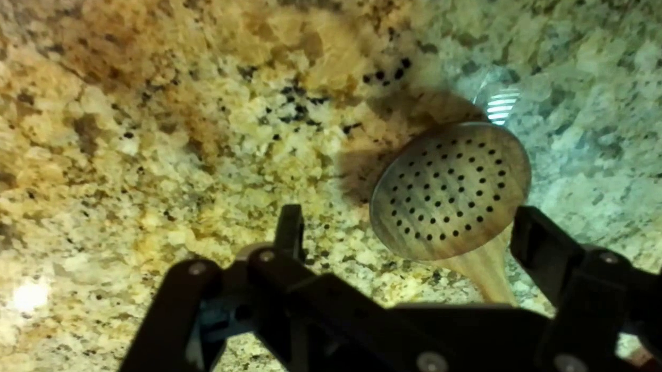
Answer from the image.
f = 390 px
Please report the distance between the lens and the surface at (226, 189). That's 195 mm.
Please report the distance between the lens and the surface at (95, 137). That's 177 mm.
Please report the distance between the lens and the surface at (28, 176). That's 183 mm.
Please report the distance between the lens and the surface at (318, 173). That's 196 mm.
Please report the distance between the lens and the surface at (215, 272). That's 107 mm.
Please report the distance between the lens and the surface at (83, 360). That's 244 mm.
